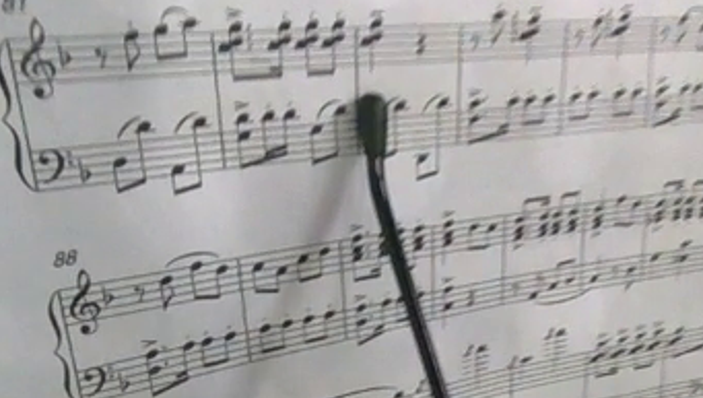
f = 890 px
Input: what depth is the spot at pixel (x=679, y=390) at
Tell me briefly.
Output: Around 22.7 centimetres.
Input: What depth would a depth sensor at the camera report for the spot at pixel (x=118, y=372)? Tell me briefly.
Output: The camera is 17.5 centimetres from the spot at pixel (x=118, y=372).
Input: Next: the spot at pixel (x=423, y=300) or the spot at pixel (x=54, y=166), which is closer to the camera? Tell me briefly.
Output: The spot at pixel (x=54, y=166) is closer to the camera.
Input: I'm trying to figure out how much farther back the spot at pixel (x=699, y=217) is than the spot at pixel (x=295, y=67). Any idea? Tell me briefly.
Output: Close to 4.2 centimetres.
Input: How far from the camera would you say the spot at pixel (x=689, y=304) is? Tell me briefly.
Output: 22.1 centimetres.
